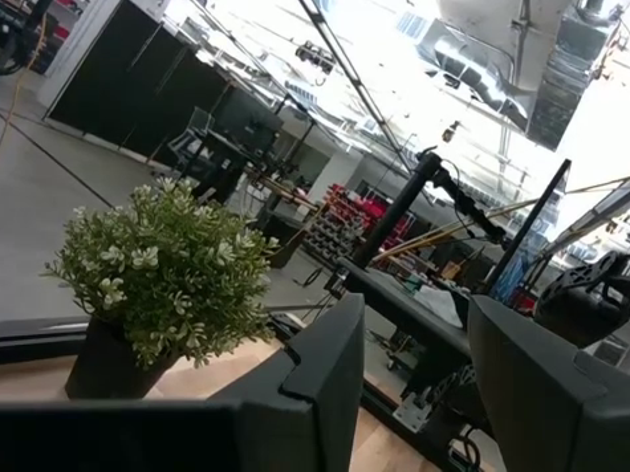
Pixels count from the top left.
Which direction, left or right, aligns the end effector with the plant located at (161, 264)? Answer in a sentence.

Horizontally, the plant located at (161, 264) is offset from the gripper to the left.

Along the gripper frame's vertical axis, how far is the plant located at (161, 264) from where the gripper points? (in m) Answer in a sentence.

The up/down move of the end effector in its own frame that lines it up with the plant located at (161, 264) is 0.08 m down.

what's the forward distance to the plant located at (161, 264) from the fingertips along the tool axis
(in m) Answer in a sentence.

Counting only the direction the gripper points, the plant located at (161, 264) is ahead of the jaw tips by 0.22 m.

